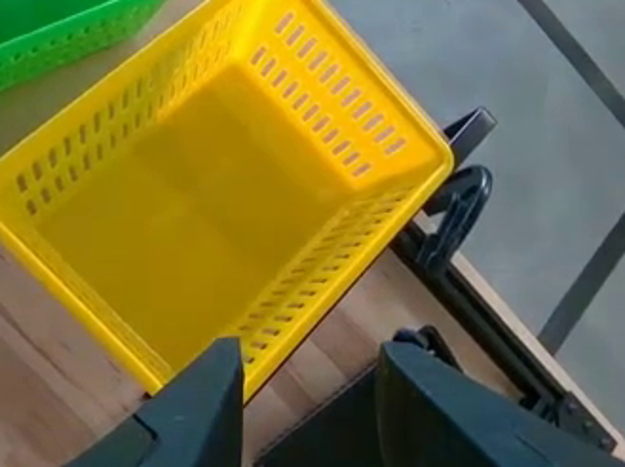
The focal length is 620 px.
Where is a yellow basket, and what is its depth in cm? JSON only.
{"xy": [208, 198], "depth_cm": 27.9}
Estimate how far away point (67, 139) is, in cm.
22.1
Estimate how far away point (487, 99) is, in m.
1.59
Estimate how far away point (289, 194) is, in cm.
29.2
